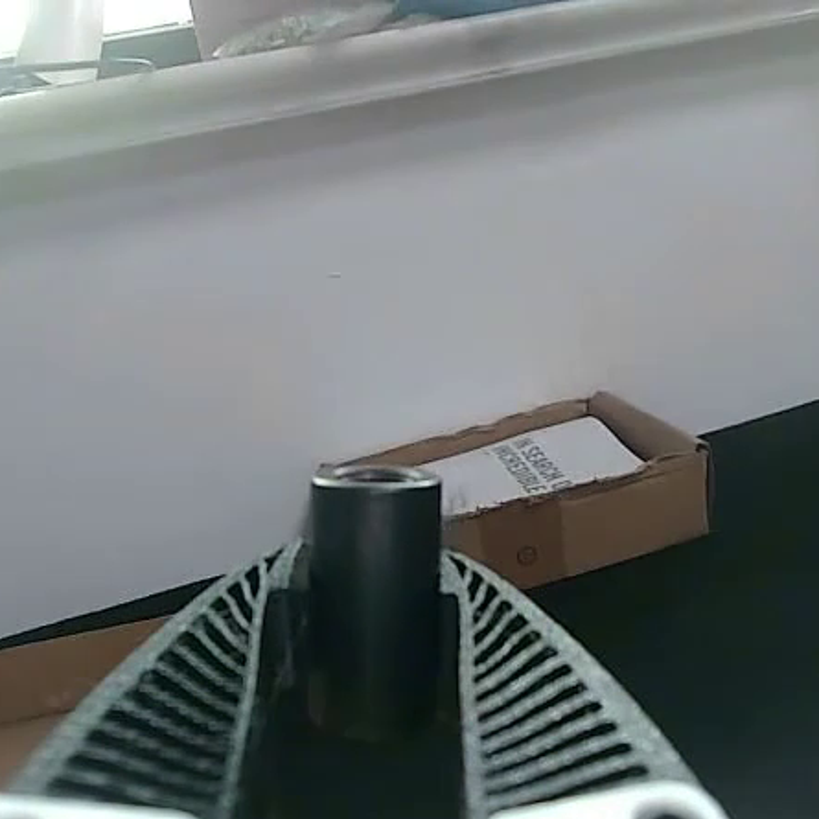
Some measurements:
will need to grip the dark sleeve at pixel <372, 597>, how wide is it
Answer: approximately 2.0 cm
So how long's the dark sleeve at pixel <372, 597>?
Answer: approximately 4.1 cm
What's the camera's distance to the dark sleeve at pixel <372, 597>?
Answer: approximately 12.3 cm
